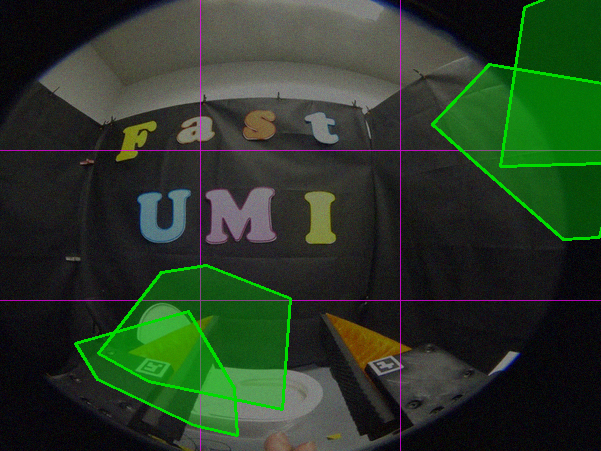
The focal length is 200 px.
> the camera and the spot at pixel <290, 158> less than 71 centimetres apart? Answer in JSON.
{"result": false}
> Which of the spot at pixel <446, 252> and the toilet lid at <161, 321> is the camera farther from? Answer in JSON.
{"result": "spot at pixel <446, 252>"}
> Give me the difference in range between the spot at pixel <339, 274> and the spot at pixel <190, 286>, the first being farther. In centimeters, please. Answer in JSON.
{"result_cm": 17.2}
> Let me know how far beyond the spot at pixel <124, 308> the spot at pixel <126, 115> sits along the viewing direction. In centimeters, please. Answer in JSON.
{"result_cm": 14.5}
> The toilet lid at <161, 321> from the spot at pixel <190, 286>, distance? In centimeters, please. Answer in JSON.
{"result_cm": 47.4}
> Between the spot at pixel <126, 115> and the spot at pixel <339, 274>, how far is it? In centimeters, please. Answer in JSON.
{"result_cm": 199.6}
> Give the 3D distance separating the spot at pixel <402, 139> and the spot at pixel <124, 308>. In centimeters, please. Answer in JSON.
{"result_cm": 194.3}
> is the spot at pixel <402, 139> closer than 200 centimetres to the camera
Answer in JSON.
{"result": true}
